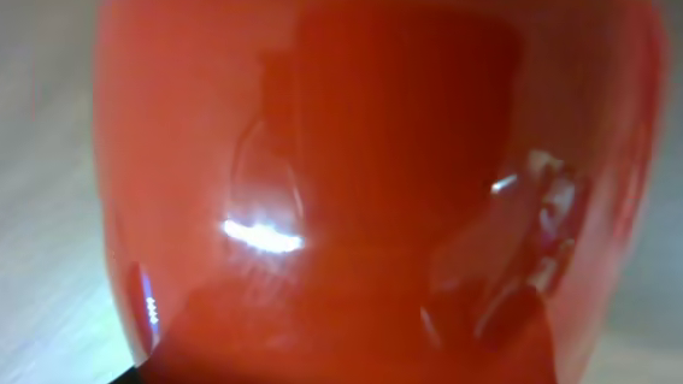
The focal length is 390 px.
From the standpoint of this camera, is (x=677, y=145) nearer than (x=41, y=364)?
Yes

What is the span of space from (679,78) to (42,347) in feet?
0.708

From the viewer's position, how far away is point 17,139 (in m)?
0.132

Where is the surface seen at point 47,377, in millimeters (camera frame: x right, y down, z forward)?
(-108, 68, 143)

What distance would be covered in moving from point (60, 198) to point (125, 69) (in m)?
0.050

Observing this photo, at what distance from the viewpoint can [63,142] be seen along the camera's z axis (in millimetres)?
129

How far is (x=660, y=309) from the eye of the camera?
104mm

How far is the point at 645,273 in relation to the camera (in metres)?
0.104

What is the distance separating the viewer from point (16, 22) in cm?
12.7

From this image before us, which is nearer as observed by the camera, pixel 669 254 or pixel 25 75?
pixel 669 254

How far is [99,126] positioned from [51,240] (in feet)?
0.145

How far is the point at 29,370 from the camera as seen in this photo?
5.67 inches

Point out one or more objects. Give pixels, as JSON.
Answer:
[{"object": "glossy red bottle", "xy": [368, 173]}]

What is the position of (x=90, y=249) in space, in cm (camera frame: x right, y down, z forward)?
(-8.6, 2.0, 13.3)

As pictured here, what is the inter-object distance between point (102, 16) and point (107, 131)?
37 millimetres

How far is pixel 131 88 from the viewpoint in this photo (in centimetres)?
13.0

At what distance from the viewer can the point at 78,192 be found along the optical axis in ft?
0.429
